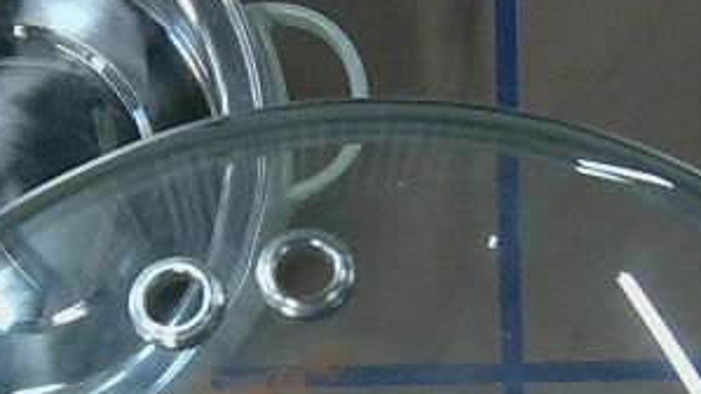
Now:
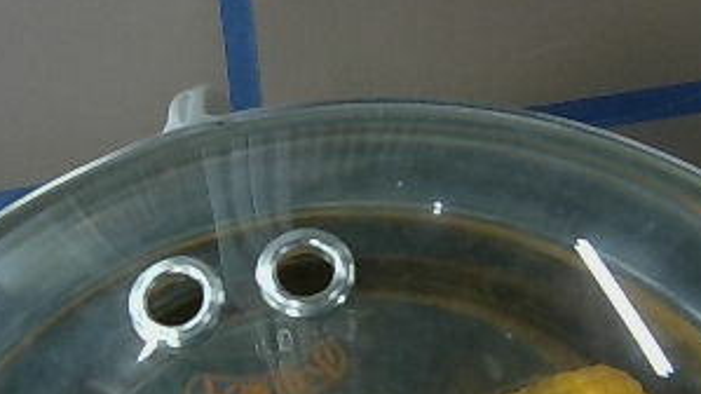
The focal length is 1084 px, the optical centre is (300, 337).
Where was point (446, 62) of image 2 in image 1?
out of view
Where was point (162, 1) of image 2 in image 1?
out of view
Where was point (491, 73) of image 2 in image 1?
out of view
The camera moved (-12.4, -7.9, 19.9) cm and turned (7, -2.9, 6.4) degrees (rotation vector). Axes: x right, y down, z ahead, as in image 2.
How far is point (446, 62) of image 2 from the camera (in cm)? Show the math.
Same point in image 1: out of view, so can't triangulate
Depth ≈ 33.9 cm
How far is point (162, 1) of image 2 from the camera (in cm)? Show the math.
Same point in image 1: out of view, so can't triangulate
Depth ≈ 34.8 cm
